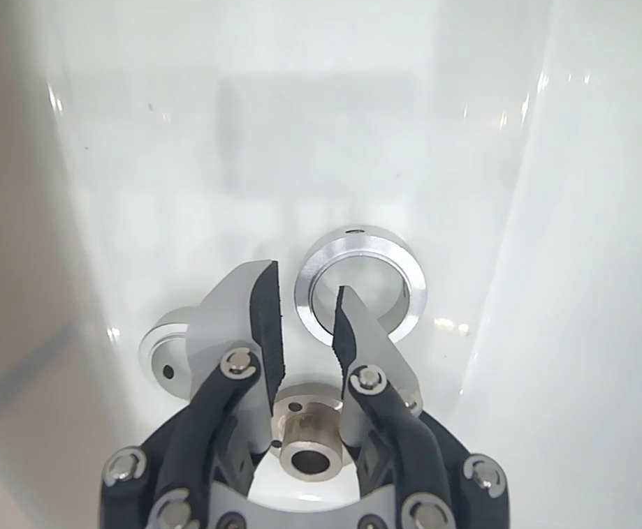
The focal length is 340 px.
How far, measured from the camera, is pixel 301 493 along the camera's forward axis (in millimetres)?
192

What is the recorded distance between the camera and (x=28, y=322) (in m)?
0.113

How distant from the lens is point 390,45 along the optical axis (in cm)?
10.9

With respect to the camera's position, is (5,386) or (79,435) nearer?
(5,386)

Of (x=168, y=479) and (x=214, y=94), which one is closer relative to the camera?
(x=168, y=479)

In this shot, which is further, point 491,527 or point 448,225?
point 448,225

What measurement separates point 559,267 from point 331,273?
0.289 ft

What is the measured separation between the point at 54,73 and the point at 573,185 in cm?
18.8

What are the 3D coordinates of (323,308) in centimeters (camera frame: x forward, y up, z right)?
(13.1, -1.7, 0.1)

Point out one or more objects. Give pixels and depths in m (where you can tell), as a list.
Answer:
- small flanged hub [307, 448]: 0.144 m
- white tray [314, 131]: 0.119 m
- metal ring [355, 246]

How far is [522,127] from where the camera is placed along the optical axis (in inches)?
4.53

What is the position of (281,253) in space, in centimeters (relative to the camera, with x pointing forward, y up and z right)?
(13.7, 0.4, -1.6)

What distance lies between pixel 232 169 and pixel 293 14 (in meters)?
0.052

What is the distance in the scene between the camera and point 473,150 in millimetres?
119

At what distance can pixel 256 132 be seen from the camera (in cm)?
12.1

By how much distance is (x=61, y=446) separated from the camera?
12.6 centimetres

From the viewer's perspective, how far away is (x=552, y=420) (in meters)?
0.160

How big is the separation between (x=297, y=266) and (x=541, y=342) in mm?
110
